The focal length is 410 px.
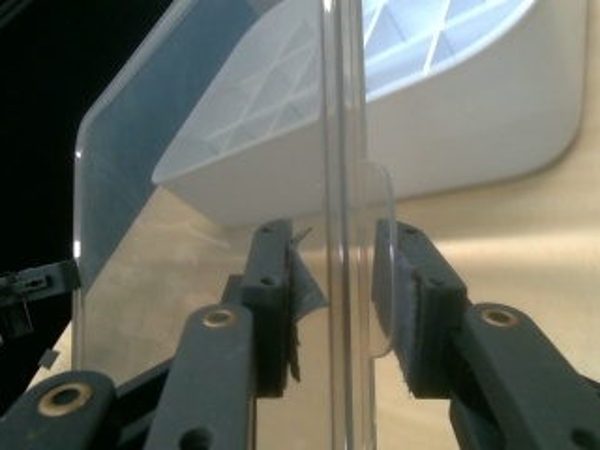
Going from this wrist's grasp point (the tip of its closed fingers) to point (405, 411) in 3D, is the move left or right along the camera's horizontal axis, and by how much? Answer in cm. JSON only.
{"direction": "right", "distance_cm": 3.6}

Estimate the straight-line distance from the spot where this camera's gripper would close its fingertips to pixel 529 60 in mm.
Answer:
123

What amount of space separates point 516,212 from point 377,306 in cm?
13.9

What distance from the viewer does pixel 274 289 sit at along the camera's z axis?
0.075 meters

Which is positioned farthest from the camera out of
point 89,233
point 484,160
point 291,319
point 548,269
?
point 89,233

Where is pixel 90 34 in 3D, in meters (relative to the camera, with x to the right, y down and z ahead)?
(-0.643, -0.586, 1.240)

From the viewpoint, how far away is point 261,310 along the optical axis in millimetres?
75

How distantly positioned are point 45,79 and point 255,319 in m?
1.414

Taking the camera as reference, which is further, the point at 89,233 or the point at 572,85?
the point at 89,233

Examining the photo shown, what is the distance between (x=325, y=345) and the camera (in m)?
0.084

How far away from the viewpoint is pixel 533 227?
0.183 meters

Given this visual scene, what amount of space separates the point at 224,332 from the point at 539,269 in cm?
15.4

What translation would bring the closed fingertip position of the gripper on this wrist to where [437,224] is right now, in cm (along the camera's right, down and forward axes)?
(6.6, -0.7, 10.7)

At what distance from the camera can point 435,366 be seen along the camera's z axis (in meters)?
0.075

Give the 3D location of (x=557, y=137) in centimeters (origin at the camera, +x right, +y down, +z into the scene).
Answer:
(12.0, -4.1, 18.9)

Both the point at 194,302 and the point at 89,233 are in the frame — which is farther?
the point at 89,233

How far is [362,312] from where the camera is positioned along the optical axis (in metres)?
0.085

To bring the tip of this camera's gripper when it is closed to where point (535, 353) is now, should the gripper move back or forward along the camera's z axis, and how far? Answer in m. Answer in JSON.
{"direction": "back", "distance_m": 0.053}

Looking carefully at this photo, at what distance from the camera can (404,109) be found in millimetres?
196

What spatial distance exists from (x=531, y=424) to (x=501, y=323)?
0.025 m

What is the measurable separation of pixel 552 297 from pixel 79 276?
0.336 meters

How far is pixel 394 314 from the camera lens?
0.275ft

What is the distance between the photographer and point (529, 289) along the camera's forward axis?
0.553 feet

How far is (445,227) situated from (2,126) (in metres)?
1.343

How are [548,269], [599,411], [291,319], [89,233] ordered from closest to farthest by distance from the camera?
[599,411] < [291,319] < [548,269] < [89,233]

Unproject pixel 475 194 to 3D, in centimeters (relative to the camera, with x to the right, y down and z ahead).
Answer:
(9.3, -1.6, 21.5)

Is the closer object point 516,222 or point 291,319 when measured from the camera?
point 291,319
